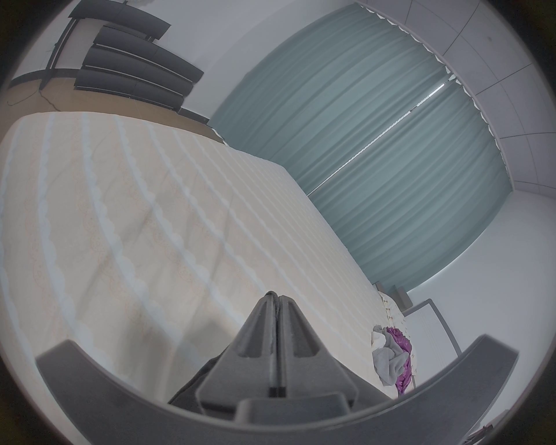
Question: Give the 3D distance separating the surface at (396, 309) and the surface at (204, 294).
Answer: Straight line: 1512 millimetres.

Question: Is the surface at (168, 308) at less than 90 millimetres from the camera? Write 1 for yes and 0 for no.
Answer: 0

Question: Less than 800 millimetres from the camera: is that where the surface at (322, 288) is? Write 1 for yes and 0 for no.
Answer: 1

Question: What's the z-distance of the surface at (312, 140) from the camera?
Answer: The depth is 1390 millimetres.

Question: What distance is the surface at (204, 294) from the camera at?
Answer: It's roughly 169 millimetres from the lens.

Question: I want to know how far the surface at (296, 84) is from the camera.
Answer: Its depth is about 1253 millimetres.

